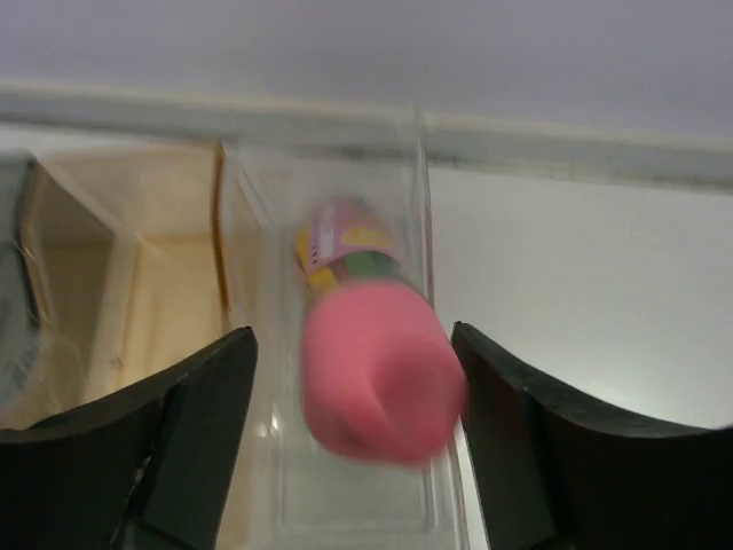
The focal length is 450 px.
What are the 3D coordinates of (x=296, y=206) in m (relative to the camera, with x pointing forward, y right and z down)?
(0.246, -0.039, -0.039)

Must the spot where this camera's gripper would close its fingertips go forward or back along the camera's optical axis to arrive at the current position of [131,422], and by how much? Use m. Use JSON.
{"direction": "back", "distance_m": 0.074}

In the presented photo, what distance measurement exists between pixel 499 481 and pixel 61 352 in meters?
0.196

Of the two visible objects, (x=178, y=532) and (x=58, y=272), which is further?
(x=58, y=272)

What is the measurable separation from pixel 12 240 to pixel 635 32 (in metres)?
0.285

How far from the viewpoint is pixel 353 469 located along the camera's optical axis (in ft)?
0.635

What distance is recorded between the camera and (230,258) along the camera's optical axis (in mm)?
228

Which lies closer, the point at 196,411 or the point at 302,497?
the point at 196,411

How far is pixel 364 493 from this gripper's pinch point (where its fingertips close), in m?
0.082

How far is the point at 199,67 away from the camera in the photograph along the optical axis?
0.895ft

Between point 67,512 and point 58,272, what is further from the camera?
point 58,272

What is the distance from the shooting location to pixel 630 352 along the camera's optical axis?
0.671ft

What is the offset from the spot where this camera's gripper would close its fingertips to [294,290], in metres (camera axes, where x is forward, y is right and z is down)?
(0.077, -0.032, -0.013)

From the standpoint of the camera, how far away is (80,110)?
294 millimetres

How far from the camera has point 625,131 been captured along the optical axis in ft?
0.860

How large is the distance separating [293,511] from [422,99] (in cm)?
23.0

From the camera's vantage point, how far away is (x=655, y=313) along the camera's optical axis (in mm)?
210

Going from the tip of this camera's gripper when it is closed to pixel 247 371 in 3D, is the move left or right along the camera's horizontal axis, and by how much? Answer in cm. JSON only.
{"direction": "left", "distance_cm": 3.3}

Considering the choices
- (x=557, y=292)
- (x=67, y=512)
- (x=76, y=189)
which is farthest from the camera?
(x=557, y=292)

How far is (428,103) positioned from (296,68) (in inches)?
3.21

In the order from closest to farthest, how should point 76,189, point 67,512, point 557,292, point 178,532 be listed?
point 67,512 → point 178,532 → point 76,189 → point 557,292

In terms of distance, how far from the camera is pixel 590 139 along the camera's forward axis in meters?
0.261

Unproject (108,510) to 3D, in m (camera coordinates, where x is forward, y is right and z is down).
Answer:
(0.069, -0.040, 0.036)

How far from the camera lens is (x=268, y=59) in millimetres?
260

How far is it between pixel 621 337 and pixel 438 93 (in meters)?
0.166

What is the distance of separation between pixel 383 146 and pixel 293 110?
0.214 ft

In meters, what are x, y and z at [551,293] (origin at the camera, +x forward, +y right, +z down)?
(0.218, 0.088, 0.008)
